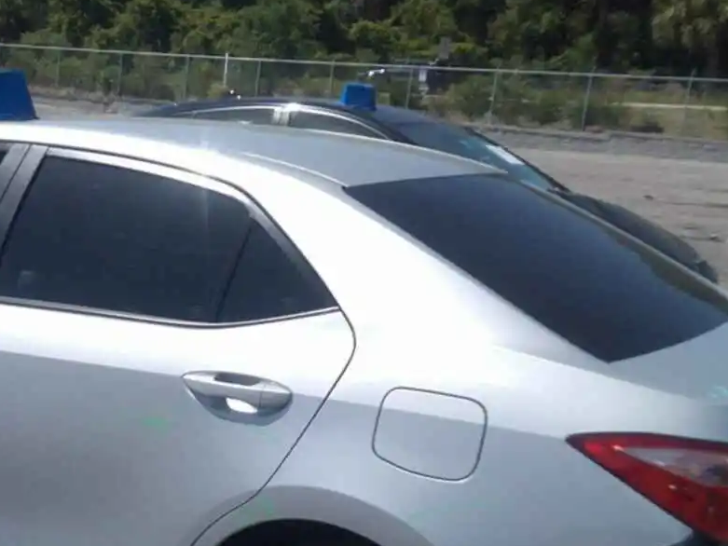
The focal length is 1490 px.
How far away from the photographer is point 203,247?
13.2 ft

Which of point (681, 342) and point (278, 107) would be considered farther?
point (278, 107)

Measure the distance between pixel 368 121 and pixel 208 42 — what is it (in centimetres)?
5246

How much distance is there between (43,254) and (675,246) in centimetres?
610

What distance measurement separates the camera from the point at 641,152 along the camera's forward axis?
3578cm

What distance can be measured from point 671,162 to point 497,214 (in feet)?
97.4

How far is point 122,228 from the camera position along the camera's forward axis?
418cm

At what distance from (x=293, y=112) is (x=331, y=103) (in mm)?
400

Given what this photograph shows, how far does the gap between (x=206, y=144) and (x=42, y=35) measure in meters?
63.6

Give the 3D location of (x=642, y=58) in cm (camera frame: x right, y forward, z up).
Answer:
(1088, 6136, 837)

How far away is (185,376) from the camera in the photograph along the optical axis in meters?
3.81

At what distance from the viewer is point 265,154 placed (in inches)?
171

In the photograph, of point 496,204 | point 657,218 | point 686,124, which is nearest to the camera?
point 496,204

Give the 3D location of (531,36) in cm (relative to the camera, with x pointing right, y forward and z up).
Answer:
(686, 6422, 972)

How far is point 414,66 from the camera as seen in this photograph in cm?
4019

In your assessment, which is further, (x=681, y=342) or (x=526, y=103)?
(x=526, y=103)

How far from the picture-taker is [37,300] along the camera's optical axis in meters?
4.19

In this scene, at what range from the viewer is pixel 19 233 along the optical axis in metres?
4.32

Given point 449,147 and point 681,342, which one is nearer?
point 681,342

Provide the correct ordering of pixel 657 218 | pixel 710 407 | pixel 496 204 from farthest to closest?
pixel 657 218, pixel 496 204, pixel 710 407

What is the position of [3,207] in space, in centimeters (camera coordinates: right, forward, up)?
(-107, 439, 20)

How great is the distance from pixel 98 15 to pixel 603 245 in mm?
65466

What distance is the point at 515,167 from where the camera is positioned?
10.8 m
